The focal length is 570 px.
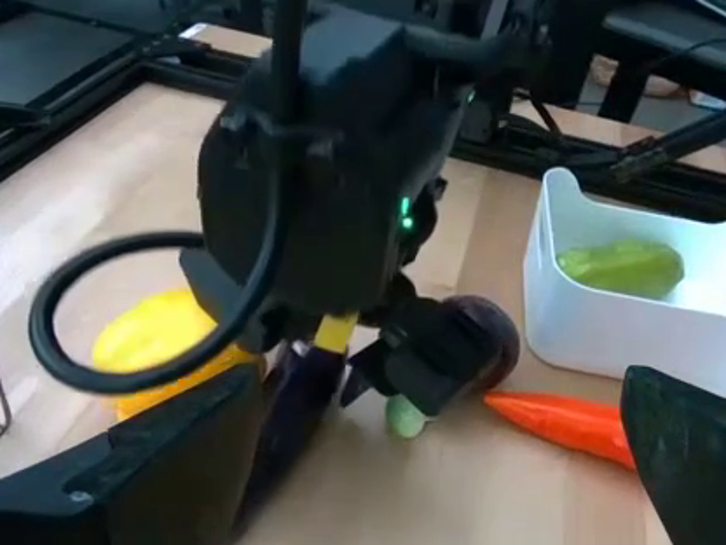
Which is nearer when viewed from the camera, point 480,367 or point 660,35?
point 480,367

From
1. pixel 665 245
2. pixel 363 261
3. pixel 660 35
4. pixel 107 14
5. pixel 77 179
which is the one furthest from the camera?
pixel 107 14

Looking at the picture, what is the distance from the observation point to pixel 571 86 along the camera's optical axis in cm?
86.6

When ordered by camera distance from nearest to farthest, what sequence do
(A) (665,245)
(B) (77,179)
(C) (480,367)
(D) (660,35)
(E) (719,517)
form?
(E) (719,517) → (C) (480,367) → (A) (665,245) → (B) (77,179) → (D) (660,35)

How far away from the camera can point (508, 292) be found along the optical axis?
1.459ft

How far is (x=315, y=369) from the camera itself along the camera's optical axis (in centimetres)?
31.9

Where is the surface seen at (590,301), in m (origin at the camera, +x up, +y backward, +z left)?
(-0.018, -0.338, -0.139)

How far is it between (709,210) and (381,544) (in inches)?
18.35

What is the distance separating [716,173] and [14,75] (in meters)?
2.584

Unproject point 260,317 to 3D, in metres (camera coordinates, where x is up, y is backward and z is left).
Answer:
(-0.018, -0.225, 0.040)

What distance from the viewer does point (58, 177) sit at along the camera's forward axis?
19.57 inches

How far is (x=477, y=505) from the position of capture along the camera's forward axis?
1.025ft

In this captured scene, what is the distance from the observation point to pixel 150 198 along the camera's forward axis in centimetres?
48.9

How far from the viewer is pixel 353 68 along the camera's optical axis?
6.00 inches

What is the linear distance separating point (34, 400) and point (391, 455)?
0.213 m

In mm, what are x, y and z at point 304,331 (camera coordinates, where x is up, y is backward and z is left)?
(-24, -232, 24)

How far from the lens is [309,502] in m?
0.307

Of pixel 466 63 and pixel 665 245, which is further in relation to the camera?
pixel 665 245

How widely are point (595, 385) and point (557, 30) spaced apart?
63.6cm

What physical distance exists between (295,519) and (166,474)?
25.0 centimetres

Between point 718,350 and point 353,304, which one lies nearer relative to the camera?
point 353,304

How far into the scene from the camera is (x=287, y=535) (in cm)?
29.2

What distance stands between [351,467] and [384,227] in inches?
8.09
